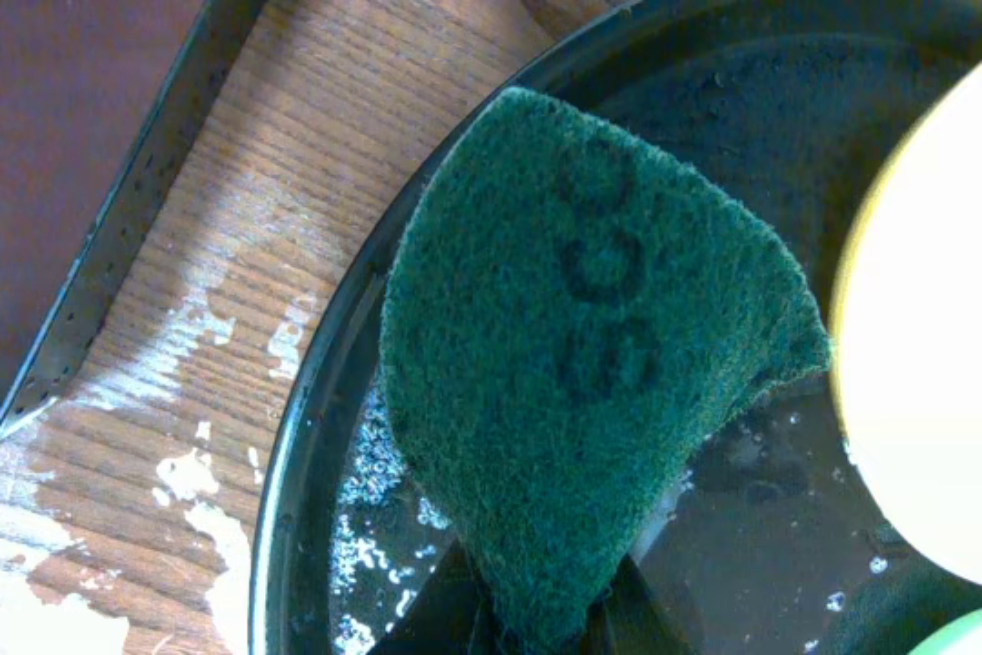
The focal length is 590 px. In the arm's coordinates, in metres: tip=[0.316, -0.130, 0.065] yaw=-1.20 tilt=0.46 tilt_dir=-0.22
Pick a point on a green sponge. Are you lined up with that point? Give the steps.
Green sponge: pixel (601, 310)
Spot straight below the gripper: (529, 537)
Offset right in the picture: about 0.004 m
Offset up in the picture: about 0.037 m
Picture right, in the arm's axes = (cos(yaw), sin(yaw)) = (cos(-1.20), sin(-1.20)) = (0.362, -0.932)
Picture up, in the arm's axes = (-sin(yaw), cos(yaw)) = (0.932, 0.362)
Move = offset right * picture right + offset up * picture up = 0.004 * (0.362, -0.932) + 0.037 * (0.932, 0.362) = (0.036, 0.010) m
New position = tip + move = (0.316, -0.130) + (0.036, 0.010) = (0.352, -0.120) m
Distance to move = sqrt(0.036^2 + 0.010^2) = 0.037 m
Lined up (within 0.02 m)? 0.037 >= 0.02, so no
